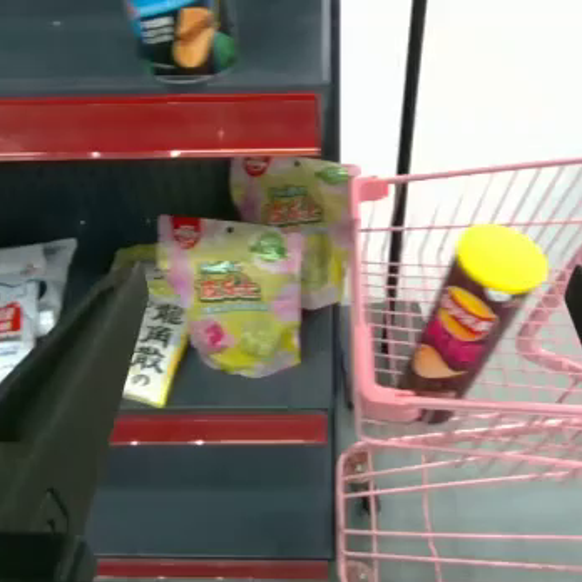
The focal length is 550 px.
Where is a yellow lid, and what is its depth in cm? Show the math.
Location: (499, 253)
Edges: (457, 246), (547, 272)
Size in pixels = √((547 - 457)² + (272 - 246)²) = 94 px
Actual size ≈ 6.8 cm
Depth = focal length × actual size / size in pixels = 550 × 6.8 / 94 = 39.8 cm
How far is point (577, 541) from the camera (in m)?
1.023
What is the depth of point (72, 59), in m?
0.405
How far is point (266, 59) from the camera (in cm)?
38.7
